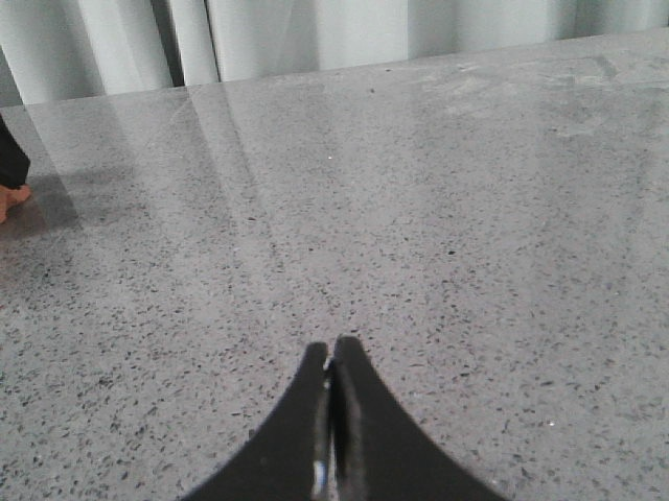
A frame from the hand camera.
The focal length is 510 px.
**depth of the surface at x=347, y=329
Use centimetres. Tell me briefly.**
The range from the camera to the surface at x=347, y=329 is 22.3 centimetres.

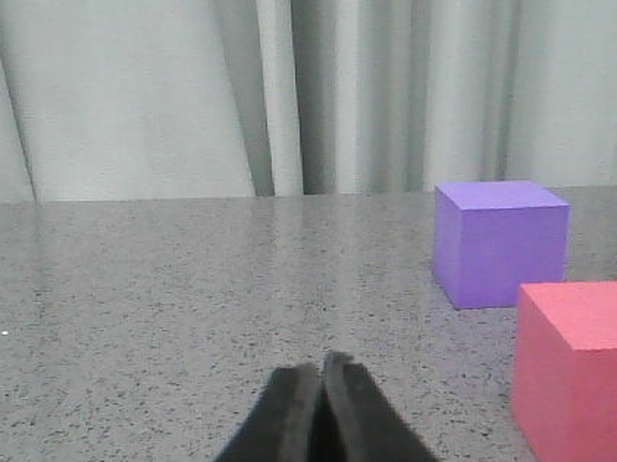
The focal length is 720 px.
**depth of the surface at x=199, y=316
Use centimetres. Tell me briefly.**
The range from the camera to the surface at x=199, y=316 is 40.9 centimetres.

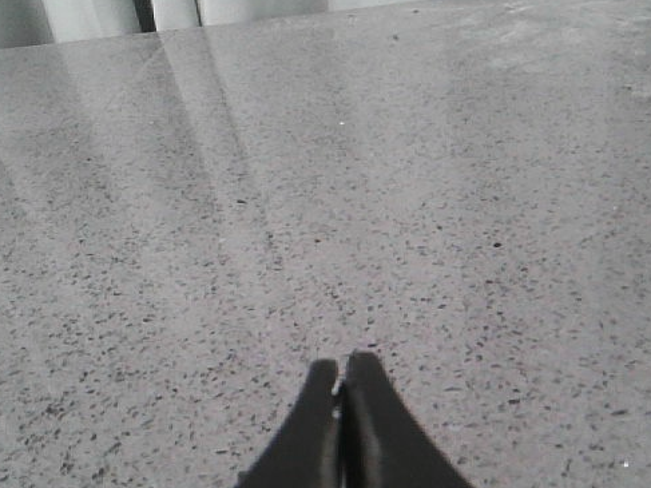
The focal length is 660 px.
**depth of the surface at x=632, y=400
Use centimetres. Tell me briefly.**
The range from the camera to the surface at x=632, y=400 is 18.9 centimetres.

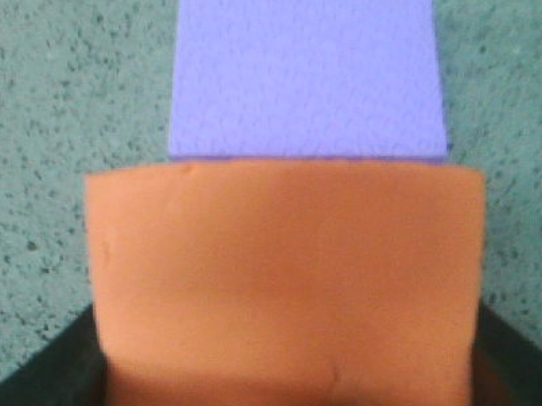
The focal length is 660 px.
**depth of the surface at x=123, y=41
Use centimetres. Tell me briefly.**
The range from the camera to the surface at x=123, y=41 is 22.3 centimetres.

